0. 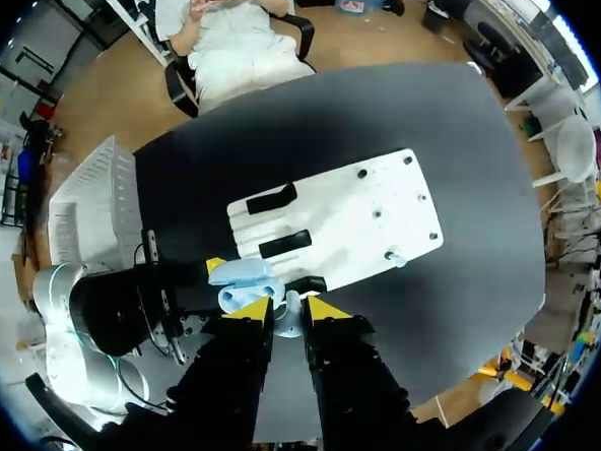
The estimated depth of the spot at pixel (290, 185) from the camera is 0.264 m.
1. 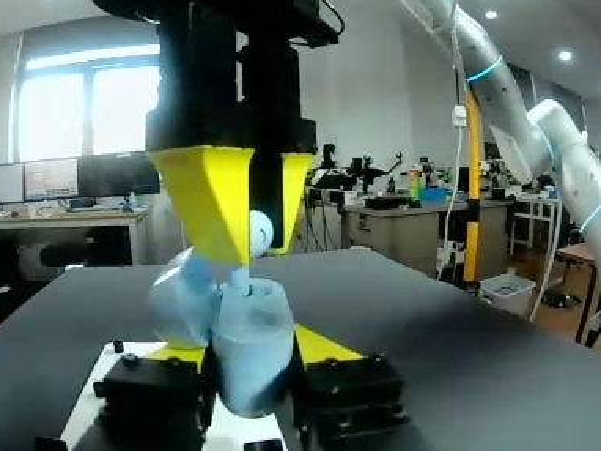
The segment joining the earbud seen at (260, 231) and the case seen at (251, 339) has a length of 0.034 m.
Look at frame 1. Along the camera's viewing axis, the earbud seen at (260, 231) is 0.104 m out.
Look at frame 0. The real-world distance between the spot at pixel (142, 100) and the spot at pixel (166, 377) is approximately 1.862 m.
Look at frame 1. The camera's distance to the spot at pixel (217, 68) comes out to 0.079 m.
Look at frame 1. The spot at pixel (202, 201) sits 0.084 m from the camera.
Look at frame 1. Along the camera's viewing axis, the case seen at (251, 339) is 0.088 m out.
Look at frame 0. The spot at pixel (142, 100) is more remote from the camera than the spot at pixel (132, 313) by 1.022 m.
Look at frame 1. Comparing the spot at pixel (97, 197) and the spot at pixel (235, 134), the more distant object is the spot at pixel (97, 197).
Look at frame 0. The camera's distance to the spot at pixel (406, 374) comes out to 0.276 m.
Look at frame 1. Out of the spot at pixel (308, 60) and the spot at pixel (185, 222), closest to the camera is the spot at pixel (185, 222).
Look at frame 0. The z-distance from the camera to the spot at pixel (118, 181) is 0.262 m.
